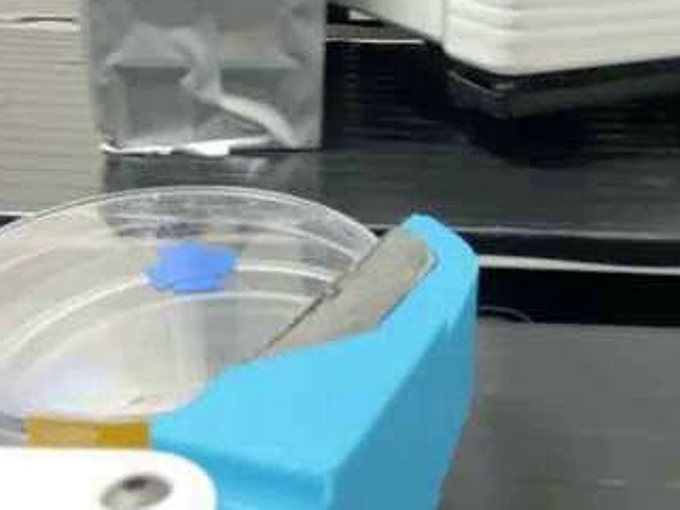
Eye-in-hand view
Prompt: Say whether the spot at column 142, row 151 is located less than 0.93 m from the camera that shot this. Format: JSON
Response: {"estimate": true}

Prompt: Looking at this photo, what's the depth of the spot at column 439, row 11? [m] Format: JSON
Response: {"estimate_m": 0.351}

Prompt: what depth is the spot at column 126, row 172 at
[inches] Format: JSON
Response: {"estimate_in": 14.1}

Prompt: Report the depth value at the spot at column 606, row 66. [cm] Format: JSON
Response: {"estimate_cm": 34.7}

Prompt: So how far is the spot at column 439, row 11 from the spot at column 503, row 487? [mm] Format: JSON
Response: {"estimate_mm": 219}

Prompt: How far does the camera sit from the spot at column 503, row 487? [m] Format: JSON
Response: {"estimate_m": 0.183}

